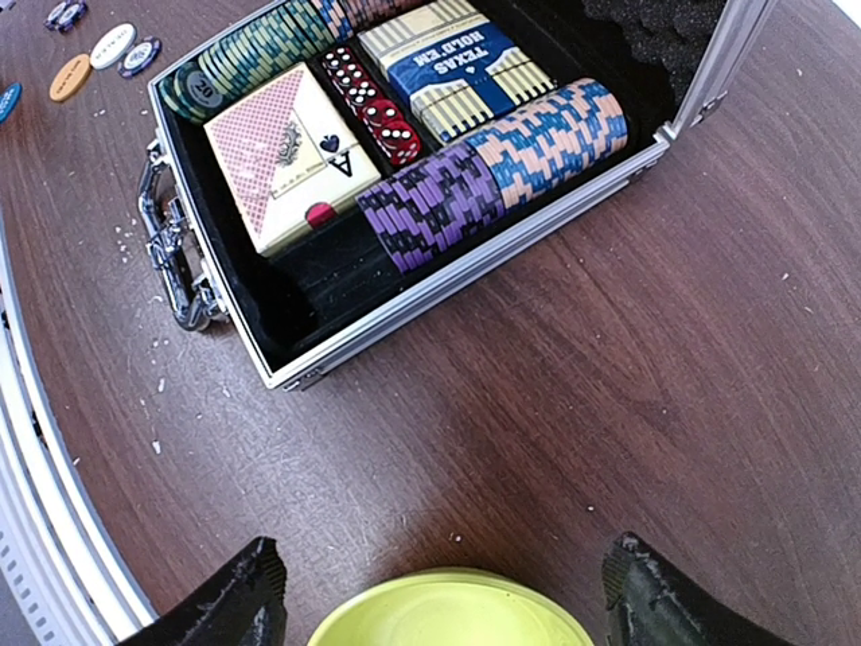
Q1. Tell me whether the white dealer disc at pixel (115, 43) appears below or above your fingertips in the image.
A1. above

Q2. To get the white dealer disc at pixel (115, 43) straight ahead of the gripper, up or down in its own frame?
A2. up

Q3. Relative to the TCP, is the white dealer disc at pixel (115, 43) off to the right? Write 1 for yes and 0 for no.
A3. 0

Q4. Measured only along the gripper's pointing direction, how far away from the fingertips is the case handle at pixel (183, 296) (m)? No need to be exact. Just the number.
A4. 0.13

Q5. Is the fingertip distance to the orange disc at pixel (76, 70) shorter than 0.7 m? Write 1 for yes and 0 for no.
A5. 1

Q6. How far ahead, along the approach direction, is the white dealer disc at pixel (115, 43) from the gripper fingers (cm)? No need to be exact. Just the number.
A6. 27

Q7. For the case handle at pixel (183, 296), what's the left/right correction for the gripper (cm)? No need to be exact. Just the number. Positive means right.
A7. -13

